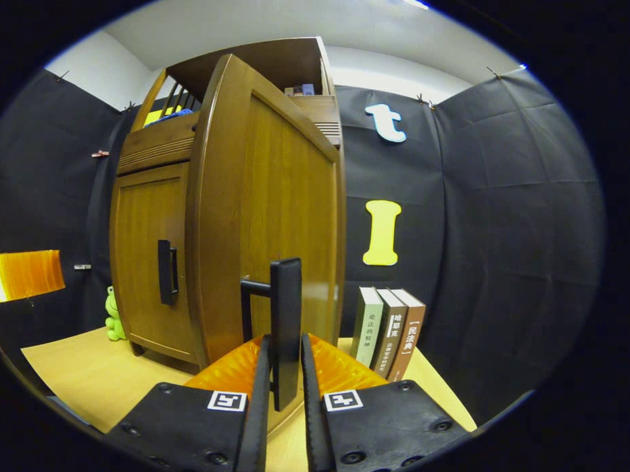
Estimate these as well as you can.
If you stretched a string from the spot at pixel (175, 267) straight to the spot at pixel (286, 308), how long would it be?

roughly 0.369 m

Looking at this photo, what's the depth of the spot at pixel (259, 118)?

roughly 0.159 m

Range to the spot at pixel (278, 352)?

roughly 0.107 m

Quick one: depth of the spot at pixel (286, 308)?

roughly 0.115 m

Answer this for the image: the spot at pixel (424, 174) closer to the camera than the spot at pixel (197, 175)? Yes or no?

no

How far into the scene is the spot at pixel (273, 354), counting from the camera?

roughly 0.107 m

How far is the spot at pixel (175, 267) from me, looking through this camera?

roughly 0.370 m

How far is the spot at pixel (278, 352) located from the spot at pixel (273, 354)?

roughly 0.004 m

